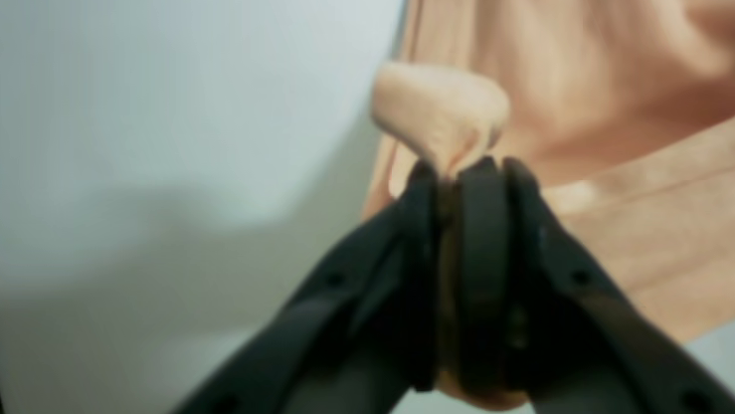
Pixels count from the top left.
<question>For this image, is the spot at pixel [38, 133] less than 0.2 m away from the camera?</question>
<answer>Nope.</answer>
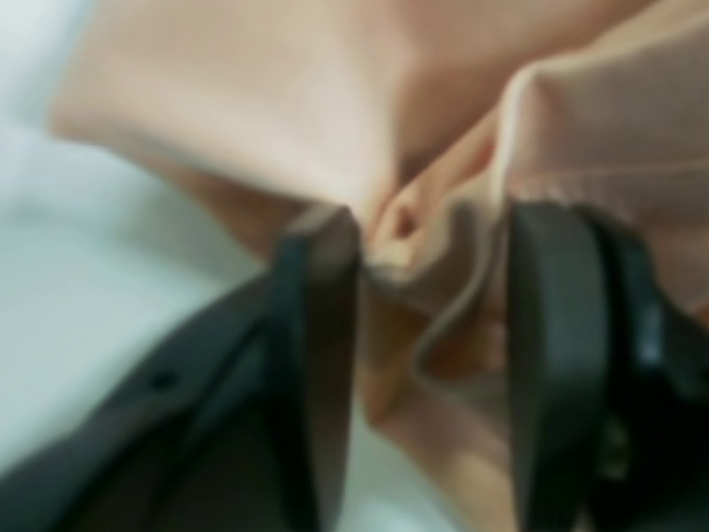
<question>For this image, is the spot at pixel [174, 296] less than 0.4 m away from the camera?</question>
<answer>Yep.</answer>
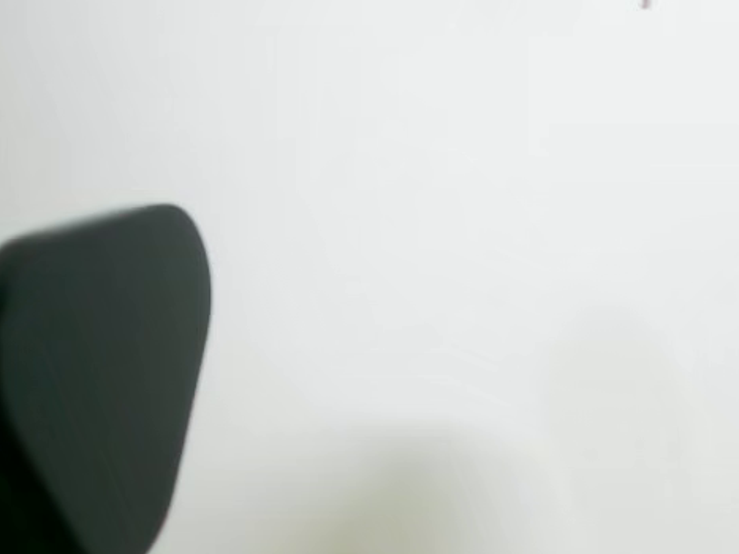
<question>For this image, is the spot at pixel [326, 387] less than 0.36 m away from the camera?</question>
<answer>Yep.</answer>
